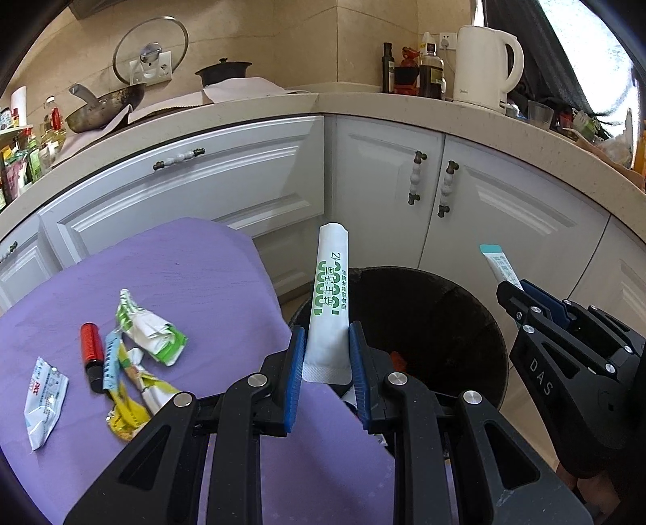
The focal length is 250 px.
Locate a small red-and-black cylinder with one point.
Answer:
(92,355)

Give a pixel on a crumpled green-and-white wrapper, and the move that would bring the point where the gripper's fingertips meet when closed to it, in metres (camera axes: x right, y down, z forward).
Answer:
[152,333], offset (-0.126, 0.010, 0.013)

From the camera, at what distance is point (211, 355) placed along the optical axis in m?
0.159

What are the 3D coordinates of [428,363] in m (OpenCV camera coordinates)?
(0.171, 0.155, 0.372)

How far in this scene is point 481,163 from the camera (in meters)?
0.343

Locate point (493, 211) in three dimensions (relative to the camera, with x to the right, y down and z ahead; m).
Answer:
(0.301, -0.109, 0.365)

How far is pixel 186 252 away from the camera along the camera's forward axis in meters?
0.264

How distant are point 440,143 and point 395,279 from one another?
0.934 ft

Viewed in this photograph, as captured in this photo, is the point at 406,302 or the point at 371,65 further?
the point at 371,65

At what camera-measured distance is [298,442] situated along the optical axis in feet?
0.379

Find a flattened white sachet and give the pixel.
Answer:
(42, 400)

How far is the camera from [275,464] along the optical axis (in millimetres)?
104

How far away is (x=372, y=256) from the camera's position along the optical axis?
0.710 m

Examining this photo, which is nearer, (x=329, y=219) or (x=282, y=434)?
(x=282, y=434)

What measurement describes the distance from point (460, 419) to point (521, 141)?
0.394 meters

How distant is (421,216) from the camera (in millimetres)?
511

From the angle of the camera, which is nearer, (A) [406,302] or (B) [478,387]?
(B) [478,387]

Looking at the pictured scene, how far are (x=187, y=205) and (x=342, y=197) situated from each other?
1.420 ft

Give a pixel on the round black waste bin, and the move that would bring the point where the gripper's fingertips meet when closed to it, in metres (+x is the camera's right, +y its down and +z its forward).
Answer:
(491, 323), offset (0.215, 0.033, 0.136)

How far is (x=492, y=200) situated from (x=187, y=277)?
47.8 centimetres

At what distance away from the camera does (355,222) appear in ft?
2.346
